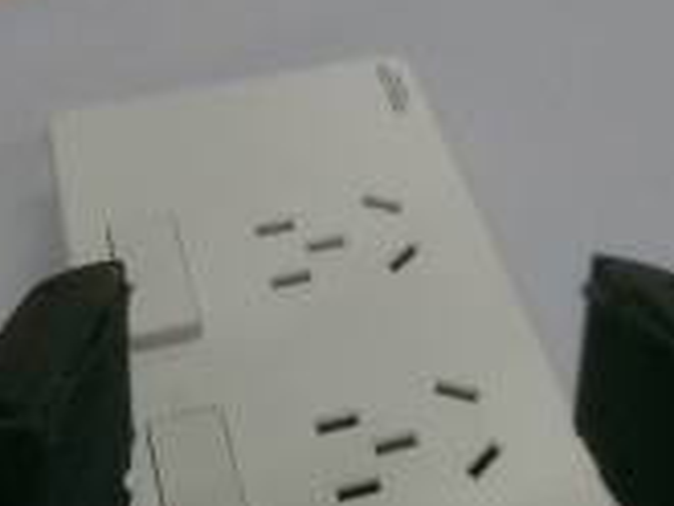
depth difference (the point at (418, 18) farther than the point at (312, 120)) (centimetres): 6
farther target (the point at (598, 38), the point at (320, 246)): point at (598, 38)
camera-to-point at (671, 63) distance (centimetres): 25
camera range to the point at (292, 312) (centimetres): 17
